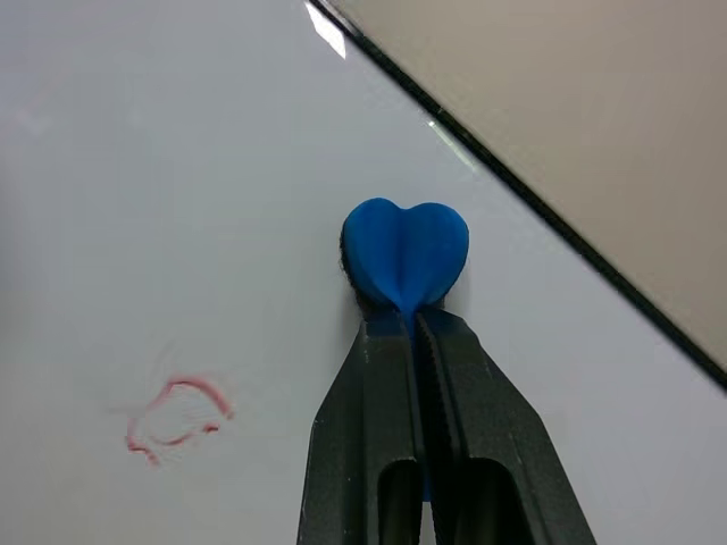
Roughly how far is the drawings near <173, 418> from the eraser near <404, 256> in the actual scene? About 7.5 cm.
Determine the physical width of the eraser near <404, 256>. About 2.8 cm.
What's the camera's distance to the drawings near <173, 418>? About 11.7 cm.
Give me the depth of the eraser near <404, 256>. About 9.9 cm.
